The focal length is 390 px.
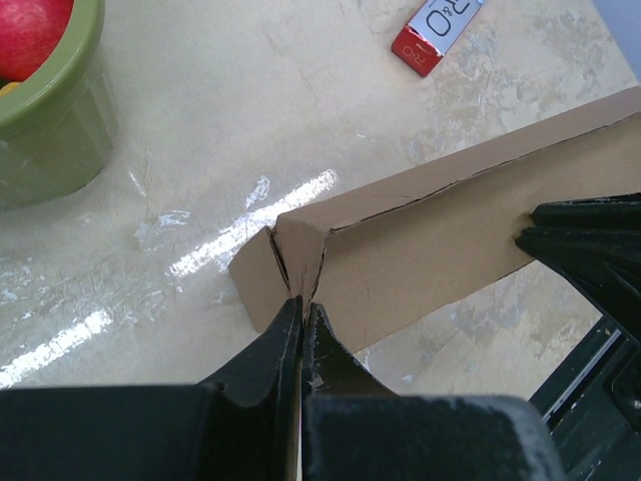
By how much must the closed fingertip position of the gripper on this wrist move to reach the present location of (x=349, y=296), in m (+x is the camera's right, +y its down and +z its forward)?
(0.018, -0.002, 0.018)

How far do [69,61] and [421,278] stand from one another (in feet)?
0.568

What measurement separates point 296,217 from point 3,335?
0.257 m

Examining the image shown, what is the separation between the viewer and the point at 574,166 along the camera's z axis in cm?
22.0

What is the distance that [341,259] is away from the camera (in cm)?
16.7

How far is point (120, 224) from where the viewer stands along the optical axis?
1.004ft

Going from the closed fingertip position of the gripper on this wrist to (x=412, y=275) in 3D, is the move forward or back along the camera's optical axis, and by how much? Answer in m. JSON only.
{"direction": "forward", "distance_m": 0.030}

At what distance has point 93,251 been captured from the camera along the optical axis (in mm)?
297

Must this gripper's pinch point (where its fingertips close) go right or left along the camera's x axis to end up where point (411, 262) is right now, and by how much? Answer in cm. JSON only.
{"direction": "right", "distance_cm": 4.7}

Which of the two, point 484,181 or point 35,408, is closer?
point 35,408

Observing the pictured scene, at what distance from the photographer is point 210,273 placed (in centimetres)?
32.2

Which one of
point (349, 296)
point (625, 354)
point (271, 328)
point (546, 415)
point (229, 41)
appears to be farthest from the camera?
point (625, 354)

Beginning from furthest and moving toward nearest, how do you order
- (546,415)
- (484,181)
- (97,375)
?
(546,415) → (97,375) → (484,181)

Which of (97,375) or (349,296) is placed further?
(97,375)

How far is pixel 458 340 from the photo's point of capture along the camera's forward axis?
0.388 m

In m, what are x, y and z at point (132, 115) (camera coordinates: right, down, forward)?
(-0.161, -0.106, 0.320)

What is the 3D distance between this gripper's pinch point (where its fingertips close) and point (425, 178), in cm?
8.1

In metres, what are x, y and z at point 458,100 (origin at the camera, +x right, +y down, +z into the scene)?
(0.145, -0.158, 0.429)

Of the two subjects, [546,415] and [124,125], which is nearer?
[124,125]

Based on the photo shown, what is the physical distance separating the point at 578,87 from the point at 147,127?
0.512 meters

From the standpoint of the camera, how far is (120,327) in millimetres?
296

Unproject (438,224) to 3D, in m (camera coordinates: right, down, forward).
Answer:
(0.053, -0.009, 0.186)

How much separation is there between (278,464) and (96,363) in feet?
0.932

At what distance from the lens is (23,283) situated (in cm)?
28.0

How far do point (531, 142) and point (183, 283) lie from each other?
0.865ft

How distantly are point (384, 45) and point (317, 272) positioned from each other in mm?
355

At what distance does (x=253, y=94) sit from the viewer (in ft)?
1.167
